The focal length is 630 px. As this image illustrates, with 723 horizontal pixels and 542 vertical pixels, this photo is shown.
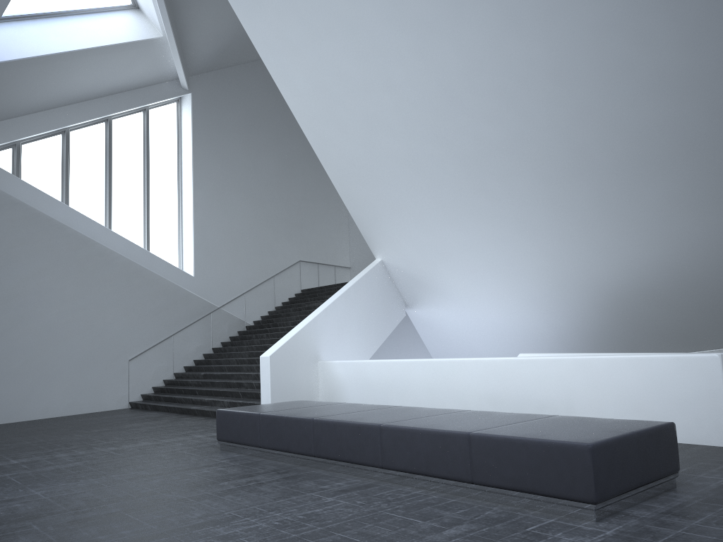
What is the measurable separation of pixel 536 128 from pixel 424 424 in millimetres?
5612

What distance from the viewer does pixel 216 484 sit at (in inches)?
258

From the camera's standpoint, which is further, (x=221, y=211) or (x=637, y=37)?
(x=221, y=211)

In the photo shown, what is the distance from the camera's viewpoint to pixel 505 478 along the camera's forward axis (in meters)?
5.19

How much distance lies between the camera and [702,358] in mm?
7584

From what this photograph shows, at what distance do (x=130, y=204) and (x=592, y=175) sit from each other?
13296 millimetres

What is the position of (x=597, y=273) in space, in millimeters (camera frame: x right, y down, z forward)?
(4456, 47, 11813)

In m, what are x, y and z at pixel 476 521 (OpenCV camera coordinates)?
(0.88, 1.91, 4.79)

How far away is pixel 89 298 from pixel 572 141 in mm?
12452

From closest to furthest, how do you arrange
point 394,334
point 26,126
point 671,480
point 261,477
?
point 671,480, point 261,477, point 26,126, point 394,334

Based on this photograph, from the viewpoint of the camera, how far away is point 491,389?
9.96 meters

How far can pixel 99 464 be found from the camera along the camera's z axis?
808cm

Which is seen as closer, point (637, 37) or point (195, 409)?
point (637, 37)

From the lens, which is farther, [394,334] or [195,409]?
[394,334]

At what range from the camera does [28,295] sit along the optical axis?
48.6ft

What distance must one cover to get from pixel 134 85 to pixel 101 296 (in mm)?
6099

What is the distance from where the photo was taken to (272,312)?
21594 millimetres

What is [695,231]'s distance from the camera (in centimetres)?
950

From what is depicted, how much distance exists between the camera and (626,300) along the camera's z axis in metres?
11.9

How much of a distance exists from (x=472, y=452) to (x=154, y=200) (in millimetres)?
15749

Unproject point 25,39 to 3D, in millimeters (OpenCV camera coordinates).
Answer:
(-7356, -5082, 13719)

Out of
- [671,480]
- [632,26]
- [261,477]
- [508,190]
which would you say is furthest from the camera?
[508,190]

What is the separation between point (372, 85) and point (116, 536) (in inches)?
346
